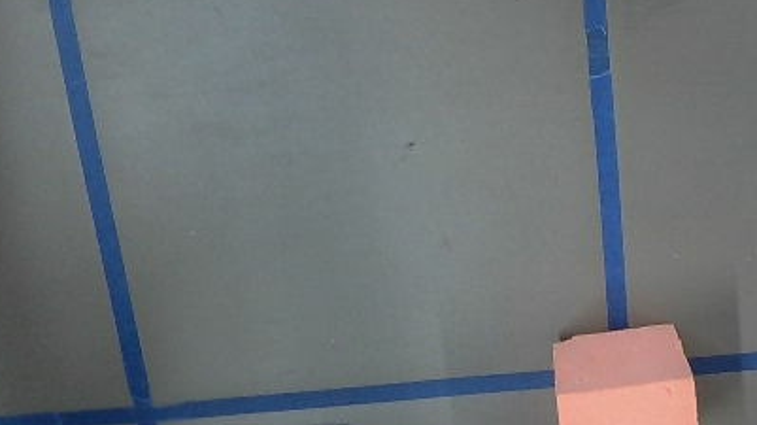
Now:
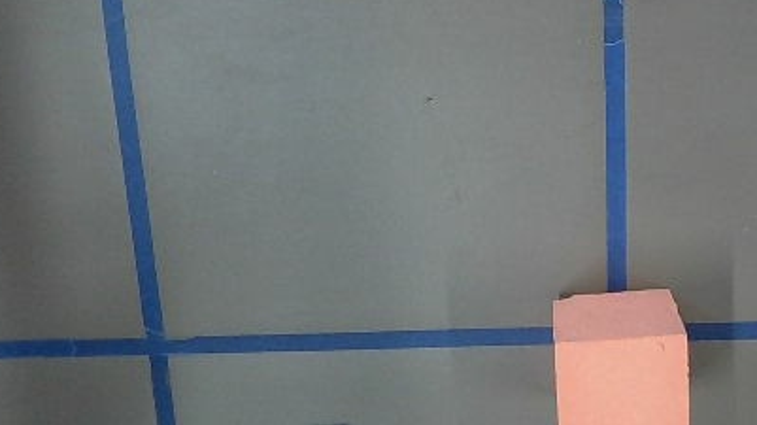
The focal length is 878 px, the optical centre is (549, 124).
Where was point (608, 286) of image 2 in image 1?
[609, 324]
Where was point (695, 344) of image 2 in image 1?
[703, 380]
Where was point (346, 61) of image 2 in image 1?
[321, 111]
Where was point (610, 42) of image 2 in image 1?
[596, 74]
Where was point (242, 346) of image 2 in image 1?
[234, 409]
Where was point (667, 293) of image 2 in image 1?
[670, 329]
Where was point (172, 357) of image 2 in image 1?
out of view
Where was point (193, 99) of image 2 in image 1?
[164, 159]
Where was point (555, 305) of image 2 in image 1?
[555, 348]
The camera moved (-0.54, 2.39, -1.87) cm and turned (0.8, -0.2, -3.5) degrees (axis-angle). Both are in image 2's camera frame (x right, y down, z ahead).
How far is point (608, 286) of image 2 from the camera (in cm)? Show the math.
In image 1: (609, 324)
Lens distortion: small
Corrected for the turn = (609, 324) rotated by (-0.8, 0.2, 3.5) degrees = (600, 340)
Parallax in y = 340 − 286 = 54 px
Pixels from centre = 340 − 124 = 216 px
Depth = (focal length × move down − pixels from centre × move ahead) / parallax = (878 × 2.39 − 216 × (-1.87)) / 54 = (2098.42 − (-403.92)) / 54 = 2502.34 / 54 = 46.3 cm
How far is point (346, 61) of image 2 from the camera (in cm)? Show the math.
In image 1: (321, 111)
Lens distortion: small
Corrected for the turn = (321, 111) rotated by (-0.8, 0.2, 3.5) degrees = (325, 109)
Parallax in y = 109 − 61 = 48 px
Pixels from centre = 109 − 124 = -15 px
Depth = (focal length × move down − pixels from centre × move ahead) / parallax = (878 × 2.39 − (-15) × (-1.87)) / 48 = (2098.42 − 28.05) / 48 = 2070.37 / 48 = 43.1 cm
